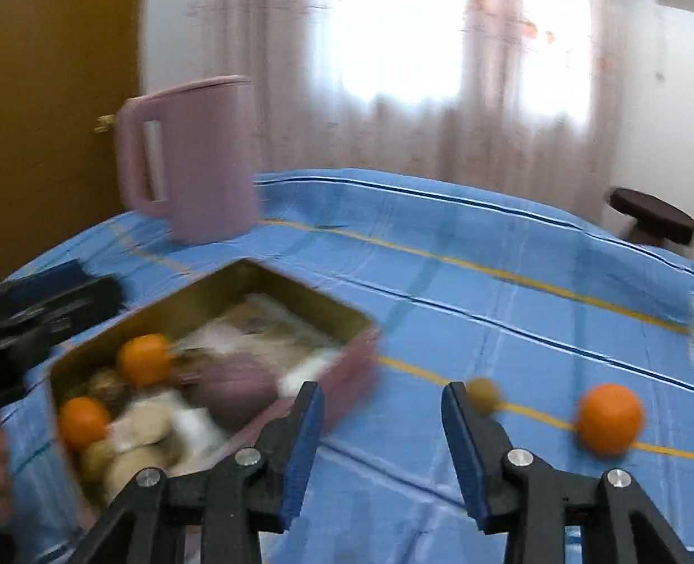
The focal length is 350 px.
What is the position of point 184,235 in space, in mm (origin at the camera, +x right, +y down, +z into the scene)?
(-221, -64, 427)

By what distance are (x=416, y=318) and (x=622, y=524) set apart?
0.238 metres

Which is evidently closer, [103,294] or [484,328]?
[103,294]

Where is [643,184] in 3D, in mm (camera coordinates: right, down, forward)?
(1953, -699, 1596)

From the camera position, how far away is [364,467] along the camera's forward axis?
16.7cm

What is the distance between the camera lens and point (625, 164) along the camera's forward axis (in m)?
1.670

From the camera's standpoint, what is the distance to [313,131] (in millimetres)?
1045

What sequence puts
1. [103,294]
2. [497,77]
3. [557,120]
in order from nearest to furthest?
[103,294] < [497,77] < [557,120]

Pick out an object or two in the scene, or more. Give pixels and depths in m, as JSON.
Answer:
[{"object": "small brown fruit", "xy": [485, 393], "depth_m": 0.183}, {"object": "blue tablecloth", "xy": [489, 308], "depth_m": 0.281}]

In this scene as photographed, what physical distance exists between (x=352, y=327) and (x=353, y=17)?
1.104 m

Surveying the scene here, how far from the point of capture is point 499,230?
0.341m

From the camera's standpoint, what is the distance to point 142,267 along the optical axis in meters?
0.373

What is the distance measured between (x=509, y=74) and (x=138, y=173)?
148.0 cm

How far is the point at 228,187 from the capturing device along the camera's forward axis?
1.369ft

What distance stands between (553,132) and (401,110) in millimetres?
998

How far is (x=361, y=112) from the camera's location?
1.087m

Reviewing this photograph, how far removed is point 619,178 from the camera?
1736 mm

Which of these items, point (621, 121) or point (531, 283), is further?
point (621, 121)
